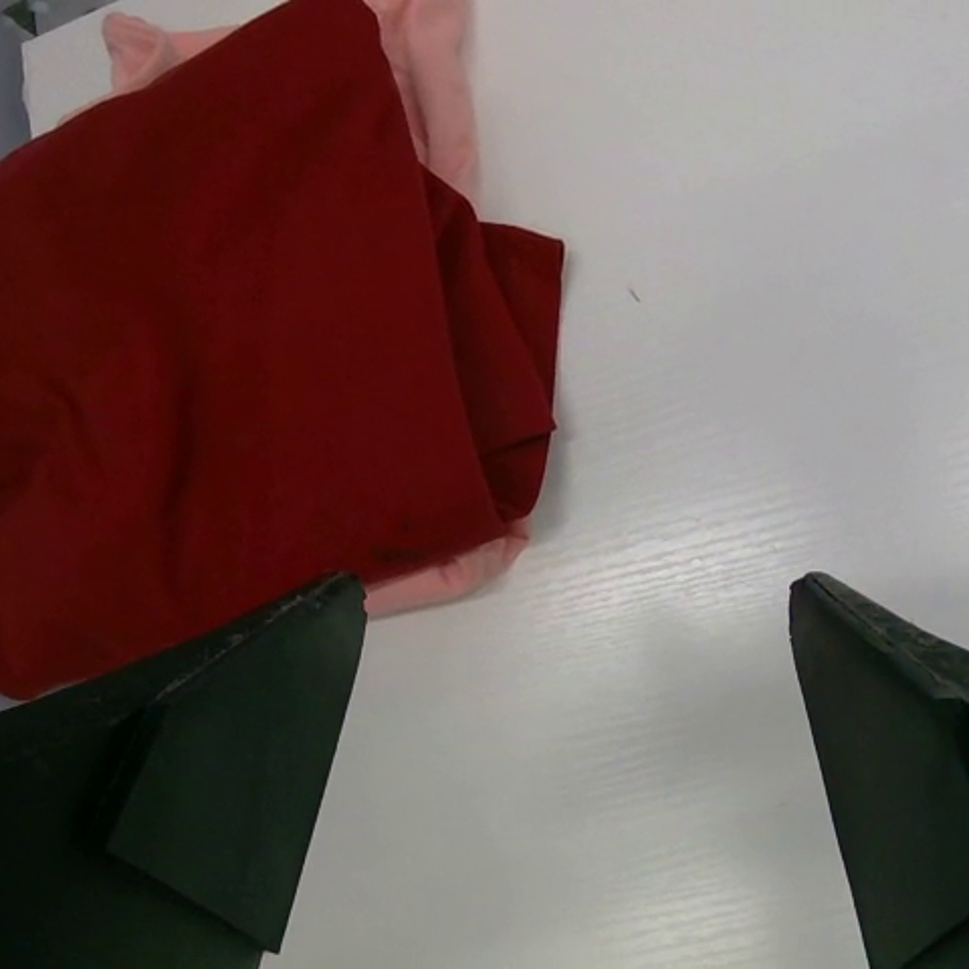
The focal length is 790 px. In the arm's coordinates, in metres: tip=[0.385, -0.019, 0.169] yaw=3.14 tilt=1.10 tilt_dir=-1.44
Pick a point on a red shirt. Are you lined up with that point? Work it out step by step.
Red shirt: at (212, 364)
Going straight down, the gripper lands at: (688, 613)
Gap right in the image: about -0.161 m
Gap up in the image: about 0.090 m
Image right, in the arm's axes = (cos(yaw), sin(yaw)) = (cos(3.14), sin(3.14)) = (-1.000, 0.002)
Image up, in the arm's axes = (-sin(yaw), cos(yaw)) = (-0.002, -1.000)
Move = gap right * image right + gap up * image up = -0.161 * (-1.000, 0.002) + 0.090 * (-0.002, -1.000) = (0.161, -0.090) m
Goal = tip + move = (0.385, -0.019) + (0.161, -0.090) = (0.546, -0.109) m
Distance to move = sqrt(0.161^2 + (-0.090)^2) = 0.184 m
Lined up (within 0.02 m)? 0.184 >= 0.02, so no
